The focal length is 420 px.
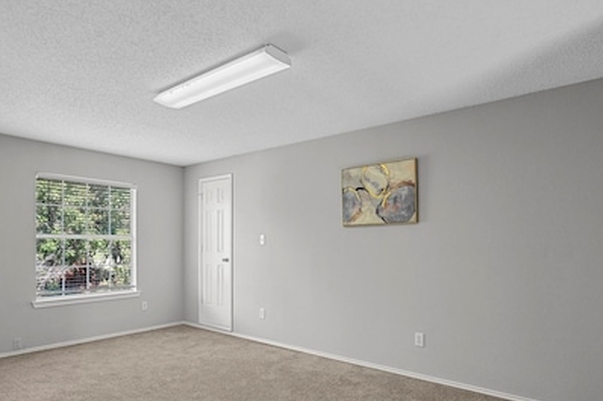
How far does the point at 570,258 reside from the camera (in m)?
3.18

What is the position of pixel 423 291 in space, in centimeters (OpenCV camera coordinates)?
(113, 86, 388)

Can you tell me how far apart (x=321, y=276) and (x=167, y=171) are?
297 cm

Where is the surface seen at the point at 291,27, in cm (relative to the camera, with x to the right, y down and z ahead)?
(-6, -94, 245)

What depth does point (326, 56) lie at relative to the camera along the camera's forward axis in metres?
2.81

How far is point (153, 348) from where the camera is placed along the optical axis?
185 inches

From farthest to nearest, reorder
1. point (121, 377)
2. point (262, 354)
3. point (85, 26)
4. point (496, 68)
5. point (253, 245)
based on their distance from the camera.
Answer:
point (253, 245), point (262, 354), point (121, 377), point (496, 68), point (85, 26)

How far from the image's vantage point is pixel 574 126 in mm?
3270

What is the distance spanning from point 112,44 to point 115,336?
13.1 ft

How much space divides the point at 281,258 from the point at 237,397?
1.99 meters

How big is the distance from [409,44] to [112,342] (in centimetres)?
462

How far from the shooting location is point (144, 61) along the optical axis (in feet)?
9.25

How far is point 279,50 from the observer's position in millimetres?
2688

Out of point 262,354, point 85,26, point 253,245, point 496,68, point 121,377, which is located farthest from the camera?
point 253,245

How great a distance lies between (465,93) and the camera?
349 centimetres

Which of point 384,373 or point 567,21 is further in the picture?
point 384,373

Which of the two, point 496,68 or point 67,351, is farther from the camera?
point 67,351

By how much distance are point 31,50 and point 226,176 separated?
10.5 feet

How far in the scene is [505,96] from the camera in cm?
356

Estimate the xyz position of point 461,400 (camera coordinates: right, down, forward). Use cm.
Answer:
(128, 161, 326)

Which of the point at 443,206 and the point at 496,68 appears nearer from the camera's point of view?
the point at 496,68

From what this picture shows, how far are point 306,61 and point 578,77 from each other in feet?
6.48

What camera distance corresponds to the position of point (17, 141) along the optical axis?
4680 millimetres
